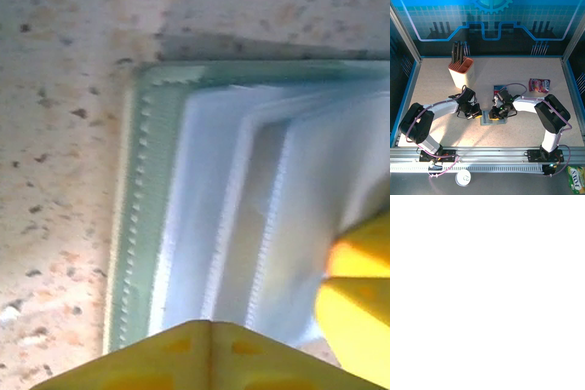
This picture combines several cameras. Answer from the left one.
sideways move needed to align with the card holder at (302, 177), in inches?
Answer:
Approximately 1 in right.
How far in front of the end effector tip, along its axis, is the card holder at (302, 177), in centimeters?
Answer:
Still 4 cm.
